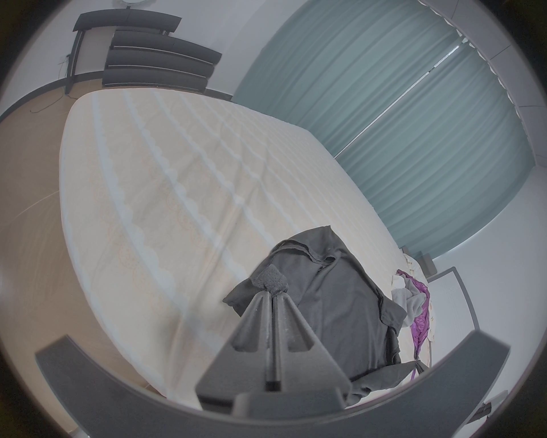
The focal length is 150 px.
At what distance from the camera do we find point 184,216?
16.5 centimetres

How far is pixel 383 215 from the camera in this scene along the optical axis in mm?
1373

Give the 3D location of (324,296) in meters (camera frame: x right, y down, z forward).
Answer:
(0.088, 0.133, 0.229)

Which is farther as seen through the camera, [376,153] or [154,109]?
[376,153]

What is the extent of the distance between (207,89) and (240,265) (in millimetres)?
2235

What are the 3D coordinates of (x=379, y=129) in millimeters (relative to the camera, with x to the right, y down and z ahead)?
(1019, -855, 1089)

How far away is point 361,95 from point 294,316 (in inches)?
70.43

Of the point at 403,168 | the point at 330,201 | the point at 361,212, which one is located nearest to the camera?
the point at 330,201

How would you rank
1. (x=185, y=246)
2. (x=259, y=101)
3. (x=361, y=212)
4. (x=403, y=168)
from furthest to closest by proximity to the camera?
(x=259, y=101), (x=403, y=168), (x=361, y=212), (x=185, y=246)

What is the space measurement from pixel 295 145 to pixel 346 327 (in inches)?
26.17

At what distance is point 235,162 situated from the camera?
0.281 meters

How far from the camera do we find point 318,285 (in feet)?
0.749

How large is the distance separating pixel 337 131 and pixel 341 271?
152.2 centimetres

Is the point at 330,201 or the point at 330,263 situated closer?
the point at 330,263

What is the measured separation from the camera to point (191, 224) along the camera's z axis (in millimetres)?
167

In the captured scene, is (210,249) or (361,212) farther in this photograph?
(361,212)

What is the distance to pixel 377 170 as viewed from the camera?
4.103ft

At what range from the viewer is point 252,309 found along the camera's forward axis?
7.3 cm

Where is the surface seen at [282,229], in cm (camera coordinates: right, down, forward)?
(1.6, 1.9, 26.2)

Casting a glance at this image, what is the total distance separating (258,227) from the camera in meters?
0.231

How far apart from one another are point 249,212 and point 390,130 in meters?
1.627

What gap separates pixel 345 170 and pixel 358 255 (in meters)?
1.297

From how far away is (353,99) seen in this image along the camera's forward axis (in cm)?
108.3
